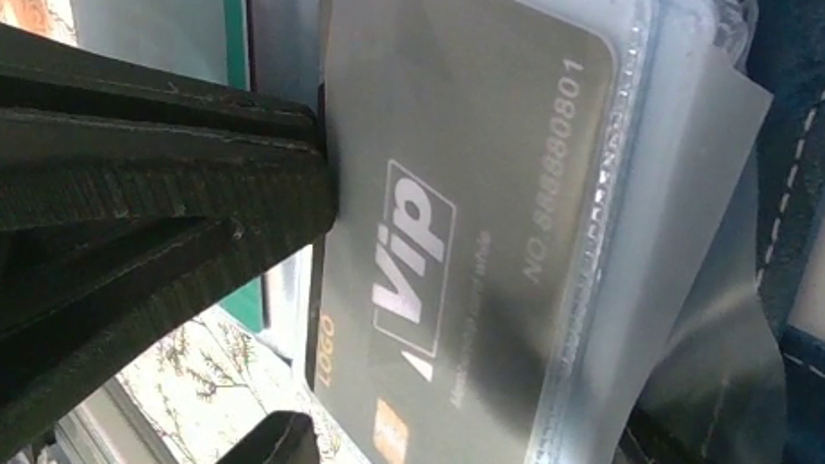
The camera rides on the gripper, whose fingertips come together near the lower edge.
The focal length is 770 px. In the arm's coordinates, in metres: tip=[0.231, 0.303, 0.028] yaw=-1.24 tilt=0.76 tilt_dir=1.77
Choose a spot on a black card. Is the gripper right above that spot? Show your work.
Black card: pixel (466, 79)
Spot straight below the gripper: (502, 423)
Gap right in the image ≈ -0.007 m
Gap up in the image ≈ 0.045 m
Image right, in the arm's axes = (cos(yaw), sin(yaw)) = (cos(-1.24), sin(-1.24)) = (0.325, -0.946)
Image up, in the arm's axes = (-sin(yaw), cos(yaw)) = (0.946, 0.325)
Move = gap right * image right + gap up * image up = -0.007 * (0.325, -0.946) + 0.045 * (0.946, 0.325) = (0.040, 0.021) m
Goal = tip + move = (0.231, 0.303) + (0.040, 0.021) = (0.271, 0.324) m
Distance to move = sqrt(0.040^2 + 0.021^2) = 0.045 m
Lined up (within 0.02 m)? 0.045 >= 0.02, so no
